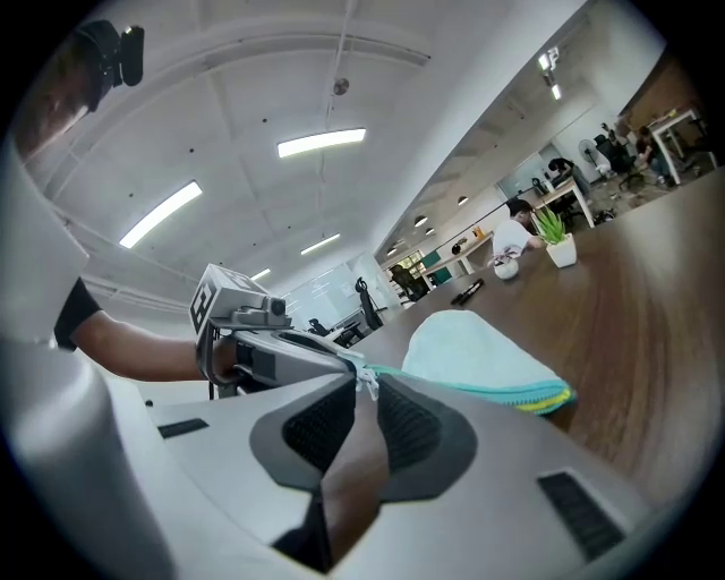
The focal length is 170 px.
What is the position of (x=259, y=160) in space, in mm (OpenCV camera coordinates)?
(-1722, -2088, 2054)

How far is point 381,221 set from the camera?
182.03 inches

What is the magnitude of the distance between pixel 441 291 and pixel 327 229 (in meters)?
5.052

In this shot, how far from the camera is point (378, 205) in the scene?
4.313m

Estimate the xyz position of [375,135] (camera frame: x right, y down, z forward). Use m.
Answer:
(0.144, -3.004, 2.614)

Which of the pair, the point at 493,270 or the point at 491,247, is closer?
the point at 493,270

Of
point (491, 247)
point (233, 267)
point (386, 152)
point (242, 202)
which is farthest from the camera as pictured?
point (233, 267)

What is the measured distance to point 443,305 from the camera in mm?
533

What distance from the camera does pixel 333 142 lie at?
175.2 cm

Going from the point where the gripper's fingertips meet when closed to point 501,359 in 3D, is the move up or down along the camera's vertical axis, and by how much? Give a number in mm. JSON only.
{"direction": "down", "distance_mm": 22}

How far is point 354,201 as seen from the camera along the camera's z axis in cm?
447.4

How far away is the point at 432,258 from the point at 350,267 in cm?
293.1

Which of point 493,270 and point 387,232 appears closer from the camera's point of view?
point 493,270

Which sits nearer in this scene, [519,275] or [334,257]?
[519,275]

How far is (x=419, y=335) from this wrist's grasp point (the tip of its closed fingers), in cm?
14.4

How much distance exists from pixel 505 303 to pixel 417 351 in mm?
221

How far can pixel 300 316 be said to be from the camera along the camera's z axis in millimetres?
5020

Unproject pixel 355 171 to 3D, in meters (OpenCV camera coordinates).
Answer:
(-0.292, -2.709, 3.401)

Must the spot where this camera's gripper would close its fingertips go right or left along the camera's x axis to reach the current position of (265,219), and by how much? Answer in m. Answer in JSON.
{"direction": "left", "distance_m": 2.302}

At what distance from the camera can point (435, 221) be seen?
565.3 cm

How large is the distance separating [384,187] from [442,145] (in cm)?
181.3

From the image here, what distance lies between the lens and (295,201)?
11.057ft

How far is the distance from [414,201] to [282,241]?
3625 mm

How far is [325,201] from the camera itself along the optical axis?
389.1cm

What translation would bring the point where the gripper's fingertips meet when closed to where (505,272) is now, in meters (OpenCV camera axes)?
(0.347, -0.099, 0.247)

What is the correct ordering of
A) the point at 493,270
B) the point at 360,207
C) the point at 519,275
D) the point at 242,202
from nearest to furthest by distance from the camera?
the point at 519,275
the point at 493,270
the point at 242,202
the point at 360,207

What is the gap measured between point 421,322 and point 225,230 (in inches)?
165.86
